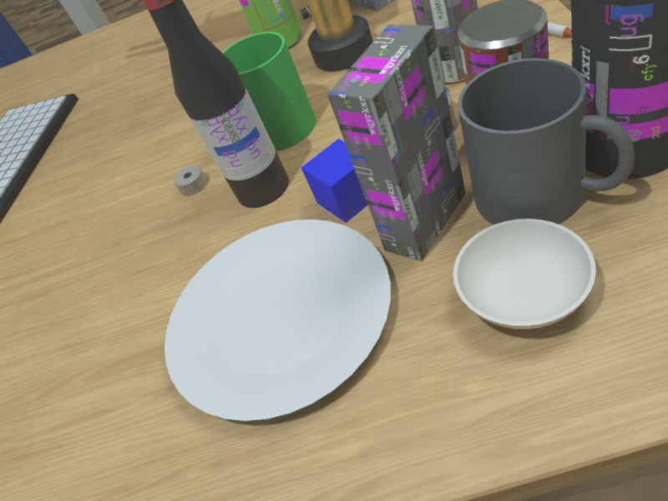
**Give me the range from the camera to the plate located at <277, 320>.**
49.4 cm.

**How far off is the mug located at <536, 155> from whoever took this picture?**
42.0 cm.

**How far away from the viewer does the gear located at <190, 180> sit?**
64.8 cm.

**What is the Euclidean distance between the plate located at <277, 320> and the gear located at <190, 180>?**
23.4 cm.

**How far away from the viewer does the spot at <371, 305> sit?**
46.3 cm.

